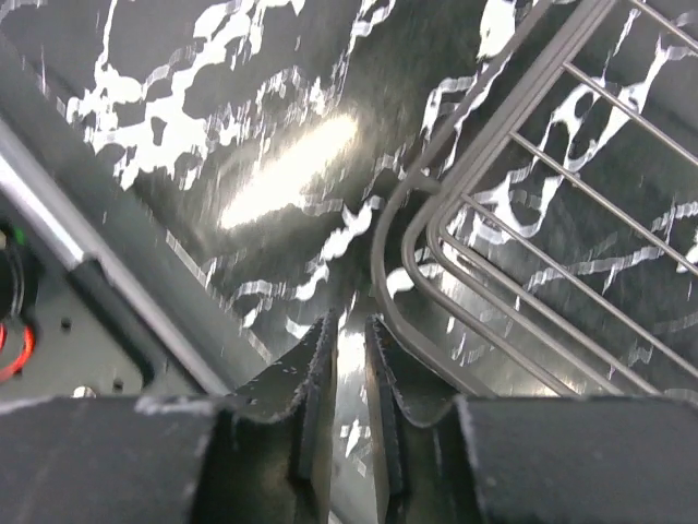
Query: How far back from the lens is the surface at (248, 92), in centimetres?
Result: Approx. 19.5 centimetres
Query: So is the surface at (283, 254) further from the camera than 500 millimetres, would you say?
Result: No
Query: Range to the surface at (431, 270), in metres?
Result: Approx. 0.198 metres
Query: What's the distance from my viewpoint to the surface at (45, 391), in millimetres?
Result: Approx. 225 millimetres
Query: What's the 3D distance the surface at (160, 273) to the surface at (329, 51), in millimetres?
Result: Approx. 134 millimetres
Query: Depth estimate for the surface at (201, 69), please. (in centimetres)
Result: Approx. 19.6 centimetres
